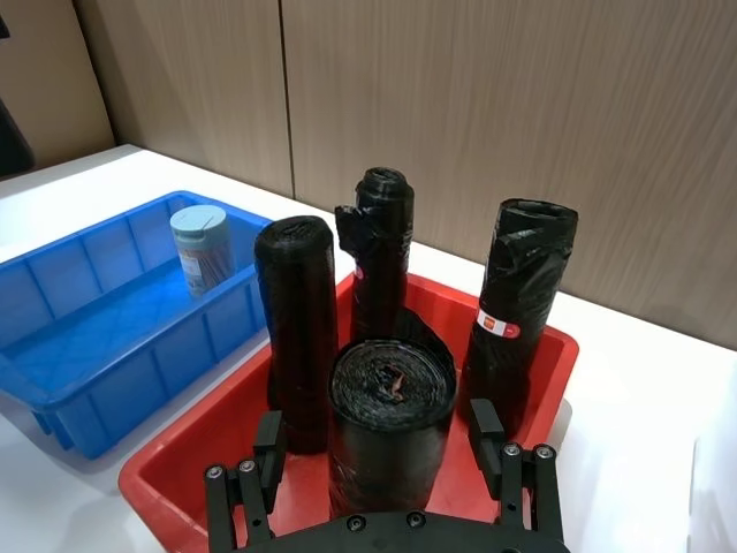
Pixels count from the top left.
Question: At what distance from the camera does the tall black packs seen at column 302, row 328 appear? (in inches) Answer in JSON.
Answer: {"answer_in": 9.7}

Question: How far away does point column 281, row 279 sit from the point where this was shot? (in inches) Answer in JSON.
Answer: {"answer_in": 9.0}

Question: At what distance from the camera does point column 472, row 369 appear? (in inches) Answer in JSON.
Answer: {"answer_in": 12.1}

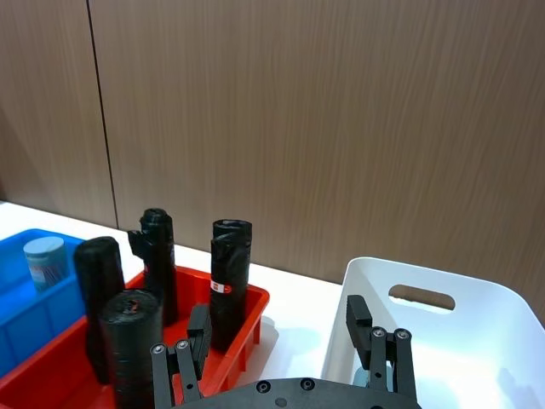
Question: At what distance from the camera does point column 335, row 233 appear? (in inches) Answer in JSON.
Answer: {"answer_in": 21.6}

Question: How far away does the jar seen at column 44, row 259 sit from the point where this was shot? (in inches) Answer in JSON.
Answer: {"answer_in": 18.0}

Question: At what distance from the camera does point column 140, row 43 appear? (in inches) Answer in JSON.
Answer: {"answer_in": 21.5}

